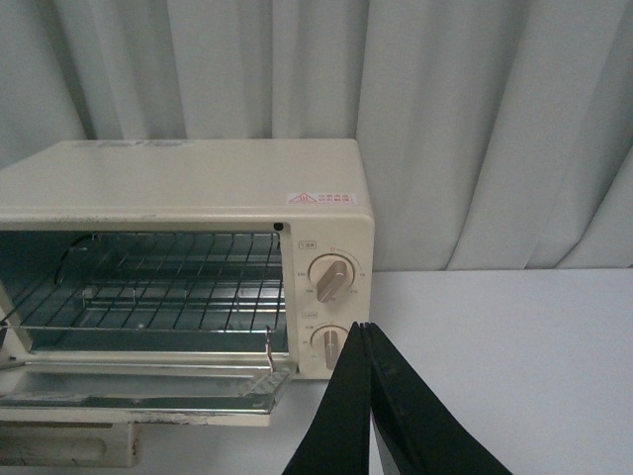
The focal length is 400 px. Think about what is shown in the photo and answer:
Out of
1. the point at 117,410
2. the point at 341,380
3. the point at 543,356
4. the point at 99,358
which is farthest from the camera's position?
the point at 543,356

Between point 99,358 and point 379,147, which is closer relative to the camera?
point 99,358

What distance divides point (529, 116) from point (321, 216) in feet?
0.935

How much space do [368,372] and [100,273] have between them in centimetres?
48.5

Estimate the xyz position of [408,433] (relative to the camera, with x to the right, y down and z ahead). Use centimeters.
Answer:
(1.5, 3.1, 6.3)

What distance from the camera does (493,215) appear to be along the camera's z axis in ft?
1.653

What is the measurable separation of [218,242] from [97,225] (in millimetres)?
226

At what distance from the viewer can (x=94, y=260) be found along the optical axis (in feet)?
1.549

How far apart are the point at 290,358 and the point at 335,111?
0.899 ft

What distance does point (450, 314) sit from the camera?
503 mm

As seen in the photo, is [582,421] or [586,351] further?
[586,351]

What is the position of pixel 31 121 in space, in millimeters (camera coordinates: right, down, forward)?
(-330, -140, 450)

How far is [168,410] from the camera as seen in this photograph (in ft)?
0.738

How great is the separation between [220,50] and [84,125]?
8.02 inches

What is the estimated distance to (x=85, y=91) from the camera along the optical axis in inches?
18.09

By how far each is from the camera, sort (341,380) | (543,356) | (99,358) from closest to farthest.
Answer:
(341,380), (99,358), (543,356)

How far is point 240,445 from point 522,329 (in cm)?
35.5

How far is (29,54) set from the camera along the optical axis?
413 mm

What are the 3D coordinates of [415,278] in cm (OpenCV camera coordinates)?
(14.3, 5.2, 56.9)

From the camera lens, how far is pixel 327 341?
34.6 centimetres

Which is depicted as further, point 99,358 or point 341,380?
point 99,358

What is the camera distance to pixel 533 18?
372 mm

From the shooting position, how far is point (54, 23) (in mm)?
418
